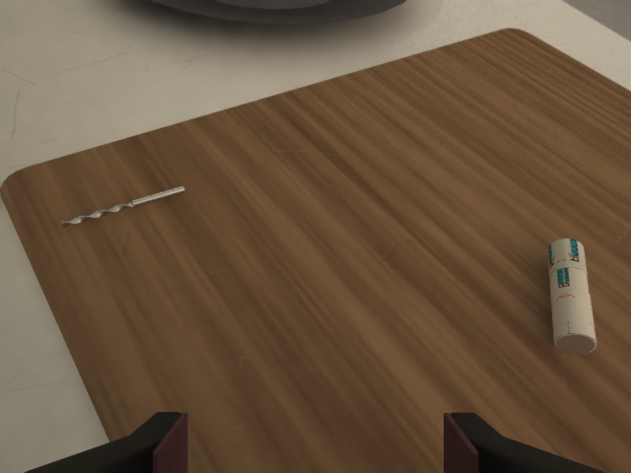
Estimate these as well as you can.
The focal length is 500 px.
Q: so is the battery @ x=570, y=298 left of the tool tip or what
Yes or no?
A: no
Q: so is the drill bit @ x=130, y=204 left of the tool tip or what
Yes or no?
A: yes
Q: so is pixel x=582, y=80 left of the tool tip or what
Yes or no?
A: no
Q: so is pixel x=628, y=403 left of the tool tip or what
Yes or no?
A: no
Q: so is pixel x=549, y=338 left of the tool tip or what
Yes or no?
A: no
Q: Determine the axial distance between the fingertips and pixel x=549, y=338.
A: Approximately 6.0 cm.
